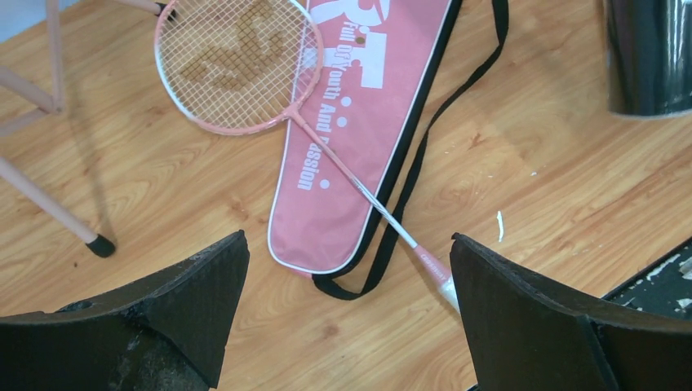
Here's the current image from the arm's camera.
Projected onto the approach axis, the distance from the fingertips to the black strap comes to 7.9 centimetres.
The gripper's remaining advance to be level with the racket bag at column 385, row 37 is 34.7 centimetres.
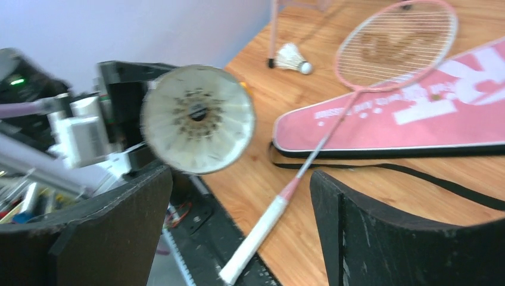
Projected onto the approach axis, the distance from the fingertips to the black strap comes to 7.9 centimetres.
